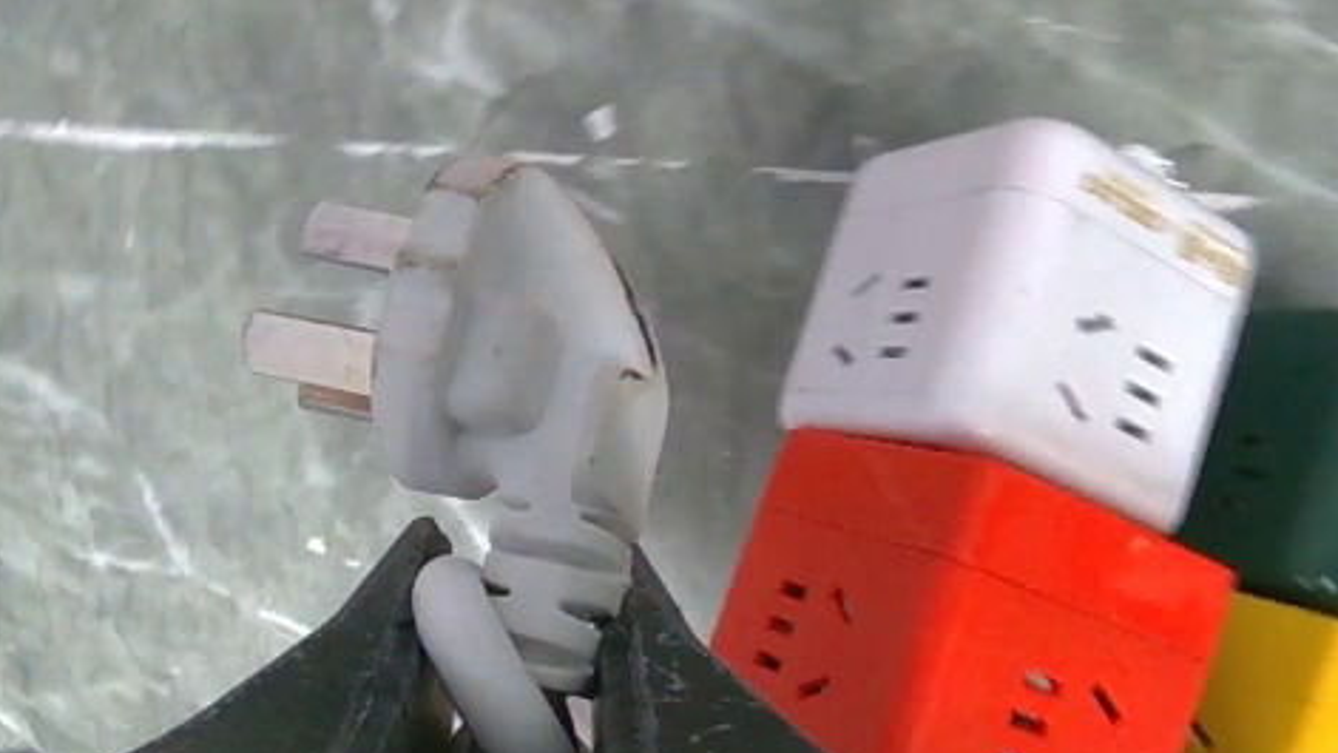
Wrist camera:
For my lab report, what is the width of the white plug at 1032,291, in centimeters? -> Approximately 7.1 centimeters.
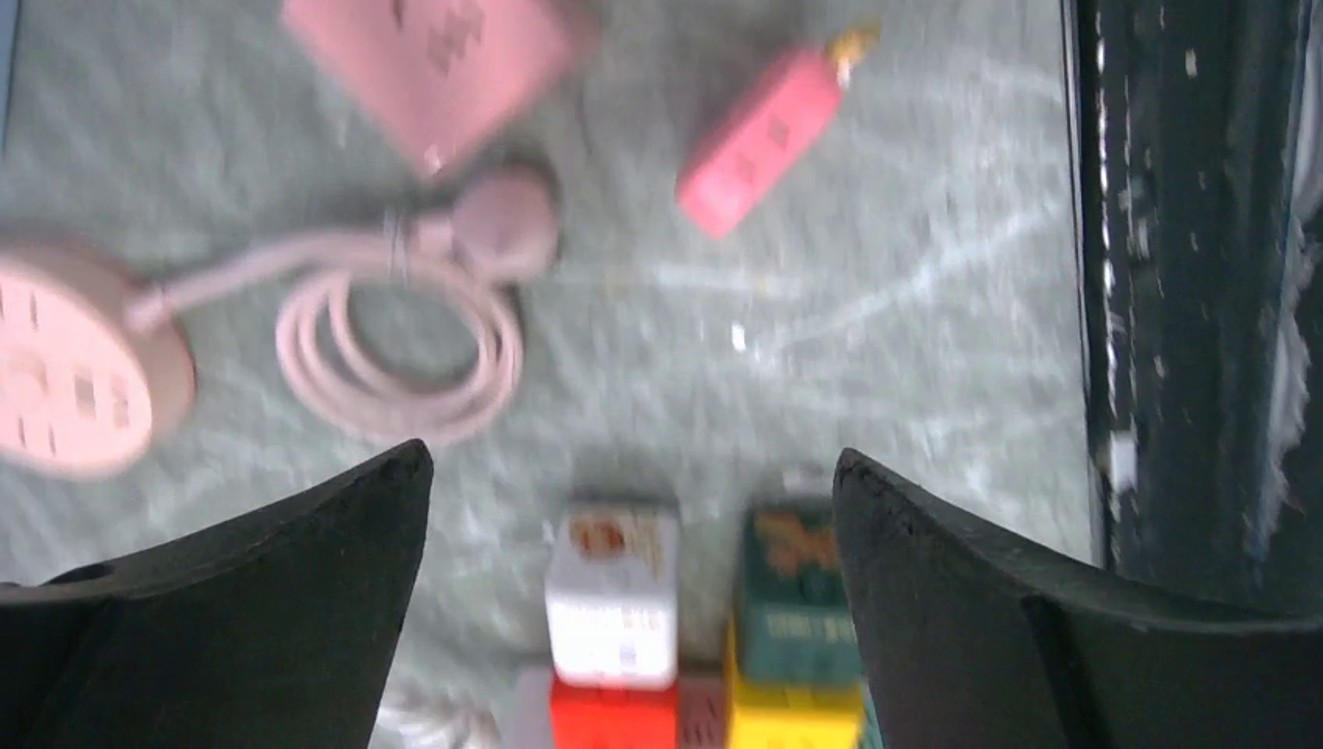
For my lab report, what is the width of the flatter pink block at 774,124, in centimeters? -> Approximately 2.4 centimeters.
